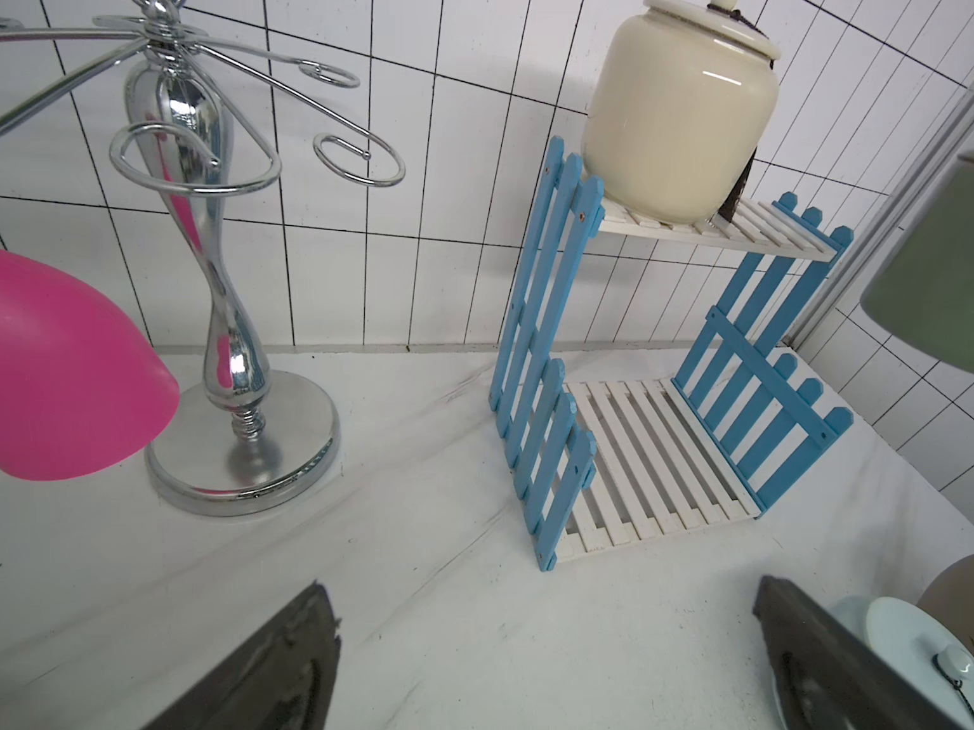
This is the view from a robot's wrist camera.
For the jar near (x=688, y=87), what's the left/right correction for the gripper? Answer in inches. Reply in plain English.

Looks like 3.7 inches right.

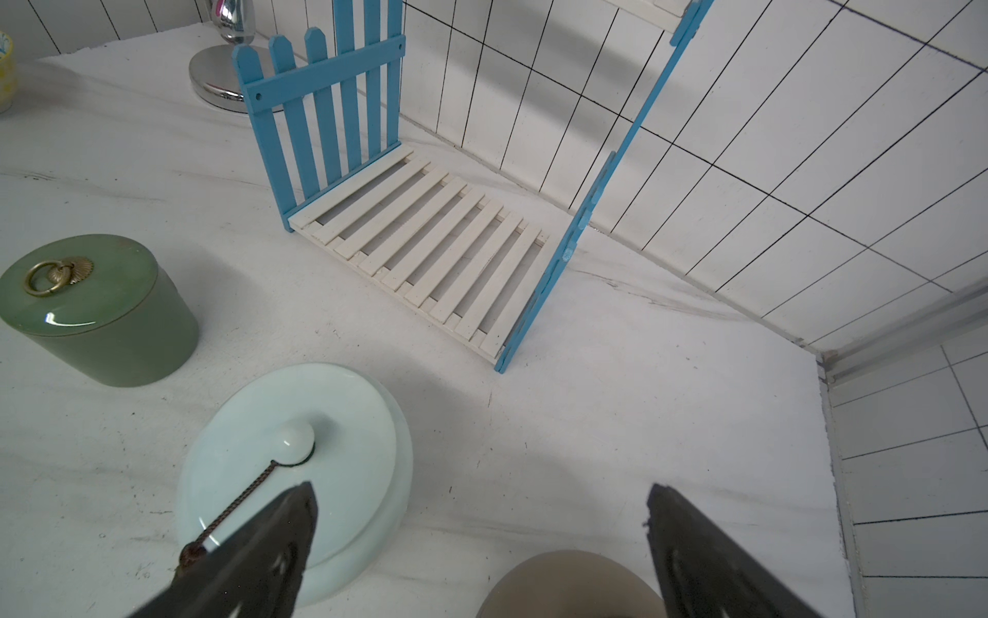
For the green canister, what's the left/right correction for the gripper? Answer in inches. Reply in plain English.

Looks like 10.2 inches left.

